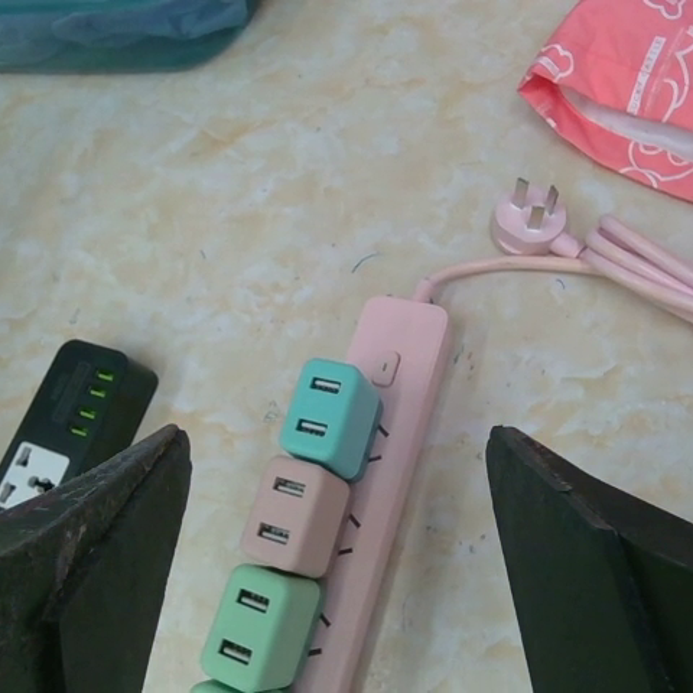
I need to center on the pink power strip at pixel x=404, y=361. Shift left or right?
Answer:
right
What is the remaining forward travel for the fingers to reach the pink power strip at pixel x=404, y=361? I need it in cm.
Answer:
10.7
